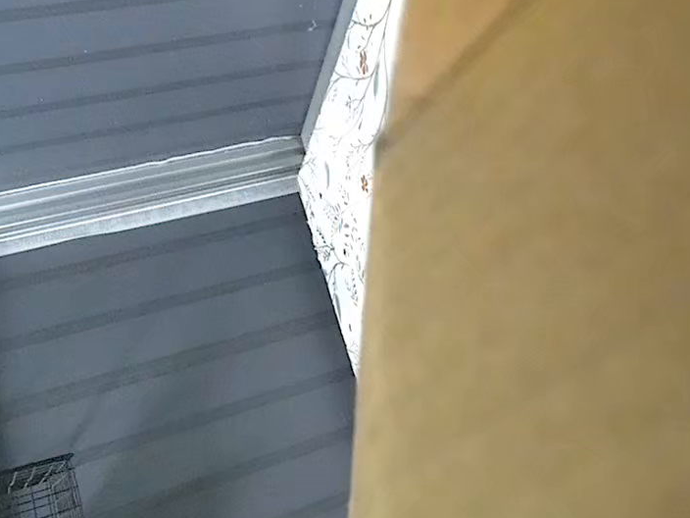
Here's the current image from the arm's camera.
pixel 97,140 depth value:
621 millimetres
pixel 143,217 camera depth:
701 millimetres
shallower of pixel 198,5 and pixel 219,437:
Pixel 198,5
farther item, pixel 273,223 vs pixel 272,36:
Pixel 273,223
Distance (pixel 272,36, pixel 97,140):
195 millimetres
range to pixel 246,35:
543 millimetres
